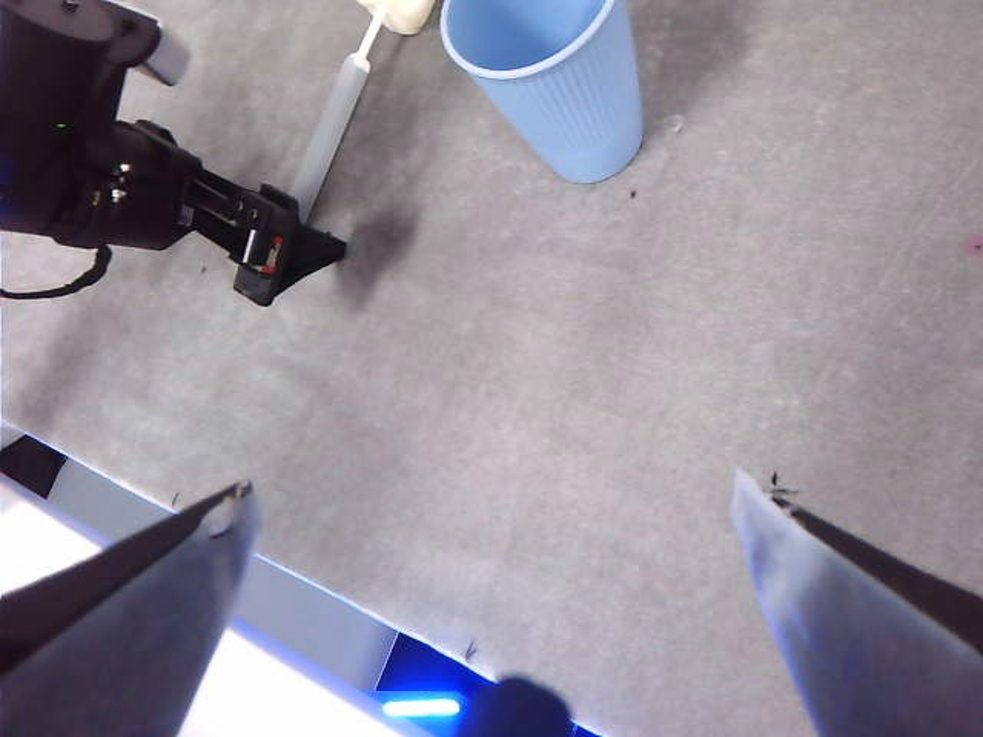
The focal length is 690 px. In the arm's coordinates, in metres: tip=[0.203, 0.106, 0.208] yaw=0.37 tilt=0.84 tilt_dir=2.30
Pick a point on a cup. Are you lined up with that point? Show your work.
Cup: pixel (555, 83)
Spot straight below the gripper: (661, 591)
Error right in the picture ≈ -0.012 m
Error up in the picture ≈ 0.195 m
Picture right, in the arm's axes = (cos(yaw), sin(yaw)) = (cos(0.37), sin(0.37)) = (0.932, 0.362)
Picture up, in the arm's axes = (-sin(yaw), cos(yaw)) = (-0.362, 0.932)
Move = error right × picture right + error up × picture up = -0.012 × (0.932, 0.362) + 0.195 × (-0.362, 0.932) = (-0.082, 0.177) m
Target = tip + move = (0.203, 0.106) + (-0.082, 0.177) = (0.121, 0.283) m
Length of the move = √((-0.082)² + 0.177²) = 0.195 m
Lined up (within 0.02 m)? 0.195 ≥ 0.02, so no
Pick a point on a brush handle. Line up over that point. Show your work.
Brush handle: pixel (332, 131)
Spot straight below the gripper: (661, 591)
Error right in the picture ≈ -0.188 m
Error up in the picture ≈ 0.293 m
Picture right, in the arm's axes = (cos(yaw), sin(yaw)) = (cos(0.37), sin(0.37)) = (0.932, 0.362)
Picture up, in the arm's axes = (-sin(yaw), cos(yaw)) = (-0.362, 0.932)
Move = error right × picture right + error up × picture up = -0.188 × (0.932, 0.362) + 0.293 × (-0.362, 0.932) = (-0.281, 0.205) m
Target = tip + move = (0.203, 0.106) + (-0.281, 0.205) = (-0.078, 0.311) m
Length of the move = √((-0.281)² + 0.205²) = 0.348 m
Lined up before the move (within 0.02 m)? 0.348 ≥ 0.02, so no
